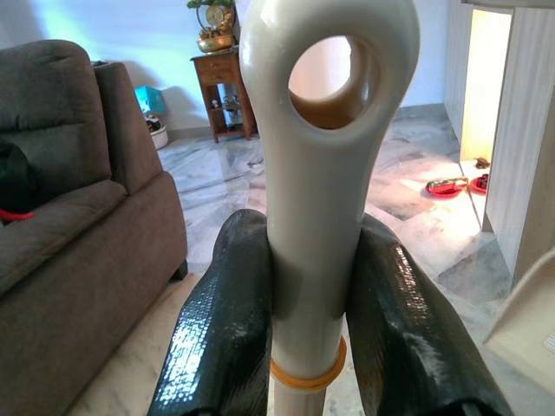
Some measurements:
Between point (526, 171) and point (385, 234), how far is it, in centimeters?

95.3 centimeters

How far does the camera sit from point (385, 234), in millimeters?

81 millimeters

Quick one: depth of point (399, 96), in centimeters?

6.4 centimeters

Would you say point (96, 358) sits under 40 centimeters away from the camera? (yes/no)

no

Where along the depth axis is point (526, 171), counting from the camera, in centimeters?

84.3 centimeters

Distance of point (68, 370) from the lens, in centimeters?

83.3 centimeters

